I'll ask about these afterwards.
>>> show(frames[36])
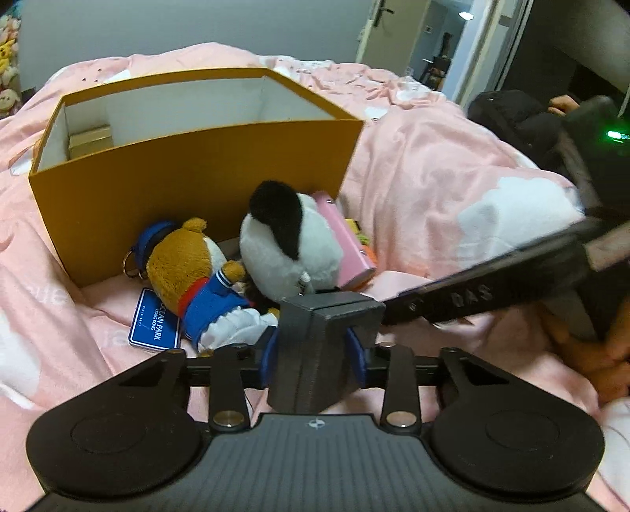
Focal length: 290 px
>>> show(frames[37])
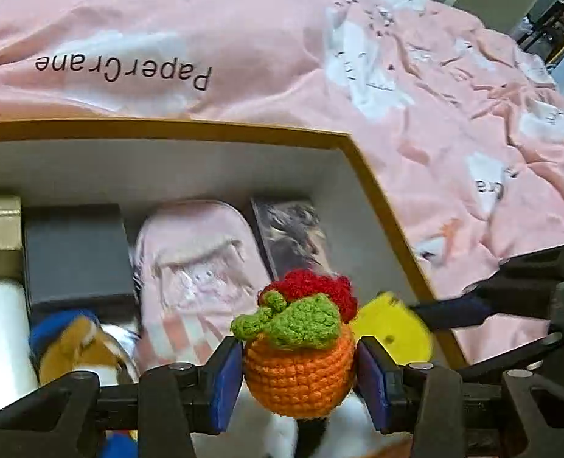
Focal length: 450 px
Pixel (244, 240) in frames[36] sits 18.7 cm from the camera.
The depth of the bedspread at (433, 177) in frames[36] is 28.6 cm.
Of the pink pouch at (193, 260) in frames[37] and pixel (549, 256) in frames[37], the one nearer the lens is pixel (549, 256) in frames[37].
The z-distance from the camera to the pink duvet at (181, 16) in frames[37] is 41.7 cm.
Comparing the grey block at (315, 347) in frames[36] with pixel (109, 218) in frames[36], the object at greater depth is pixel (109, 218) in frames[36].
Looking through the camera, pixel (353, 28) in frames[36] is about 167.8 cm away.
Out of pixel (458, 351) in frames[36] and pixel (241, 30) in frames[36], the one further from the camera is pixel (241, 30) in frames[36].
